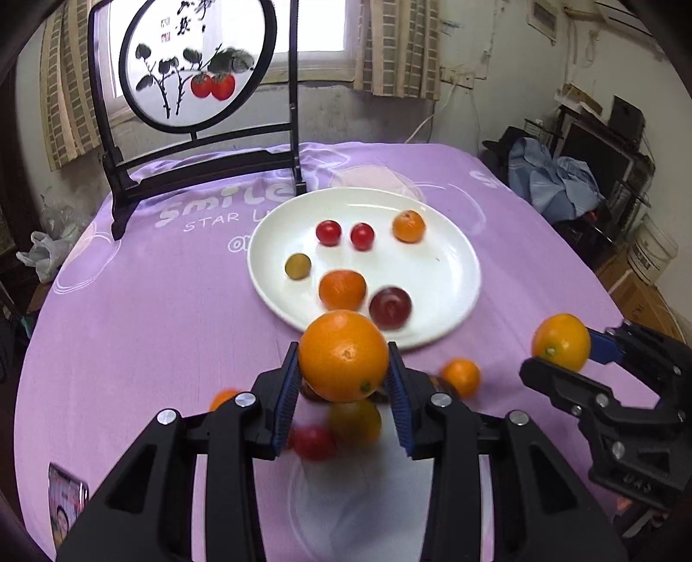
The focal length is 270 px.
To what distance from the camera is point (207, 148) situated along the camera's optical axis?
0.871 m

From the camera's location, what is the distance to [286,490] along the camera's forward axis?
14.9cm

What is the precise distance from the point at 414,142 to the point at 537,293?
1.007 meters

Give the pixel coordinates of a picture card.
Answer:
(67, 502)

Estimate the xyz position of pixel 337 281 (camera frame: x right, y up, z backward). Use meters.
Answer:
(-0.004, 0.003, -0.233)

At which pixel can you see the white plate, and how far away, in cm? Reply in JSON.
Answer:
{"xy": [433, 277], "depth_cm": 29.3}

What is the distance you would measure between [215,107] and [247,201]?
16.5 centimetres

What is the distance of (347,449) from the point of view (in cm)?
17.4

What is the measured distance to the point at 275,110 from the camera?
84.4 cm

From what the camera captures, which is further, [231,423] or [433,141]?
[433,141]

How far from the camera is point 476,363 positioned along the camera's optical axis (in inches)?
8.89

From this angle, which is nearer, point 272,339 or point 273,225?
point 272,339

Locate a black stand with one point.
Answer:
(199,65)

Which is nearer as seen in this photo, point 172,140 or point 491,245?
point 491,245

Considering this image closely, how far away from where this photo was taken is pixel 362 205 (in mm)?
365

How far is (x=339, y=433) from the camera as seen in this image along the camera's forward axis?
16.1 centimetres

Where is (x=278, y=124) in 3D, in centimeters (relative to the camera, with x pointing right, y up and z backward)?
(-10.2, 25.9, -36.6)

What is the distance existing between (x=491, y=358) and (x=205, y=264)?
13.25 inches

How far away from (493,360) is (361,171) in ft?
1.227

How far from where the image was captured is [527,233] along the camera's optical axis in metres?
0.368
